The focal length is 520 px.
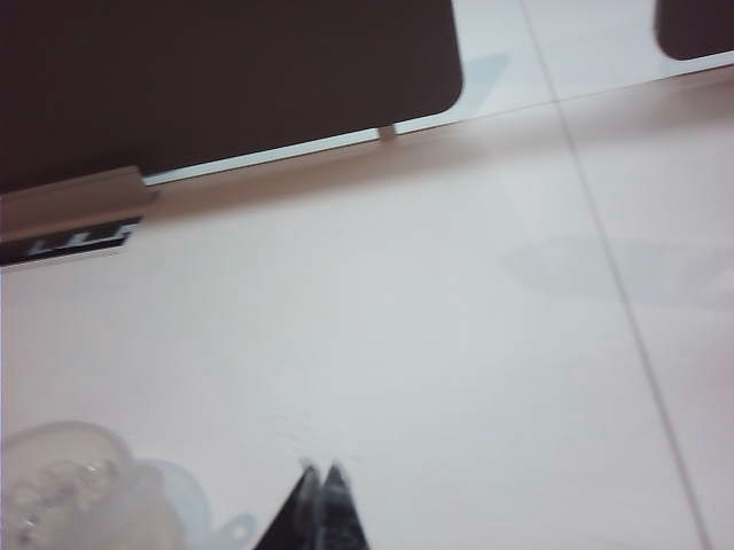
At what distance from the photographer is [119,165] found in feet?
2.31

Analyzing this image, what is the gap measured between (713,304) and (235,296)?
1.266 feet

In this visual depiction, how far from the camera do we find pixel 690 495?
0.882ft

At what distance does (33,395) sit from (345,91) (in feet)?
1.44

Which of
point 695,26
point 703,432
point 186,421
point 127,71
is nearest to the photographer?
point 703,432

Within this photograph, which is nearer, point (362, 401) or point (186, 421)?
point (362, 401)

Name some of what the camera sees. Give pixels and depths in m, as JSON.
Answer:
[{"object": "tub", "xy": [63, 493], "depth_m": 0.308}]

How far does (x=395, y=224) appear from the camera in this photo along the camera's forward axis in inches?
20.24

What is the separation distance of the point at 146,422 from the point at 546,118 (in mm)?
503

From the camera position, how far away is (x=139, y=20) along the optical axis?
22.48 inches

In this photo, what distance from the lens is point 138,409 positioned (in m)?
0.42

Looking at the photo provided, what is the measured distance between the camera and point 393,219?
20.46 inches

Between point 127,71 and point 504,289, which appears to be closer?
point 504,289

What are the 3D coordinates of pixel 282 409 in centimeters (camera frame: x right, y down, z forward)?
(-6.6, 9.9, 37.9)

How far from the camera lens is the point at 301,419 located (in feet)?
1.21

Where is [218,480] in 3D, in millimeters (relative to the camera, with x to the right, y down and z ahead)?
(-103, 138, 348)

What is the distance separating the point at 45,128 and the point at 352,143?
39.7 centimetres

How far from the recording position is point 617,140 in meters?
0.52
